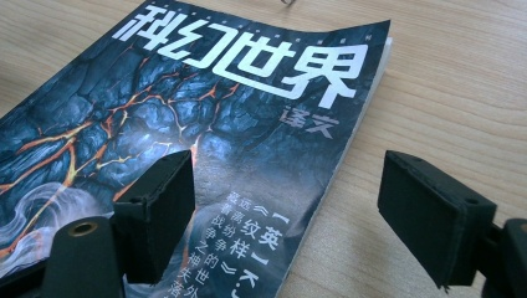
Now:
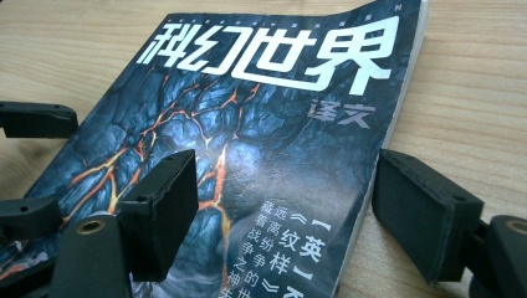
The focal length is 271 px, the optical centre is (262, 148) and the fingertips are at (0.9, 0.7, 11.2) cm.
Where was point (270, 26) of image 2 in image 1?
[254, 32]
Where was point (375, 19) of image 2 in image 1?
[348, 43]
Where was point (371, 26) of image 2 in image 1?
[343, 49]
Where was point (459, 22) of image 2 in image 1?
[411, 66]
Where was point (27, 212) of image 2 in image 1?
out of view
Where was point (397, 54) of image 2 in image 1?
[362, 77]
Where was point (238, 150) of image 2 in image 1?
[211, 142]
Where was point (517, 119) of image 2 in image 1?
[441, 152]
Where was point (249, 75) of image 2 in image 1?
[229, 73]
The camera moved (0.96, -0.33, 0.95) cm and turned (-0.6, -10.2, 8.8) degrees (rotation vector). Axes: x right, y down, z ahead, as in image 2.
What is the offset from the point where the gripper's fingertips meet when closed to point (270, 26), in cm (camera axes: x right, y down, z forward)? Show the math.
In image 1: (254, 32)
Lens distortion: small
With the camera's turn undone = (254, 32) rotated by (0.6, 10.2, -8.8) degrees = (284, 27)
Parallax in x = 284 - 270 = 14 px
Pixels from centre = 284 - 262 = 22 px
Depth = (focal length * move right - pixels from centre * move ahead) / parallax = (271 * 0.96 - 22 * 0.95) / 14 = (260.16 - 20.9) / 14 = 239.26 / 14 = 17.1 cm
Right of the camera = (x - centre x) * depth / focal length = (270 - 262) * 17.1 / 271 = 0.5 cm
Down from the camera = (y - centre y) * depth / focal length = (26 - 148) * 17.1 / 271 = -7.7 cm
From the fingertips = (right, down, depth) - fingertips = (0.5, -7.7, 17.1) - (0.9, 0.7, 11.2) = (-0.4, -8.4, 5.9) cm
Between the fingers? no
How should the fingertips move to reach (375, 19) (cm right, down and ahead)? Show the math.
In image 1: (348, 43)
Lens distortion: small, but there's too little parallax to triangulate reliably
Estimated depth ~ 12.5 cm
Right of the camera = (x - centre x) * depth / focal length = (375 - 262) * 12.5 / 271 = 5.2 cm
Down from the camera = (y - centre y) * depth / focal length = (19 - 148) * 12.5 / 271 = -6.0 cm
From the fingertips = (right, down, depth) - fingertips = (5.2, -6.0, 12.5) - (0.9, 0.7, 11.2) = (4.3, -6.7, 1.3) cm
Between the fingers? no
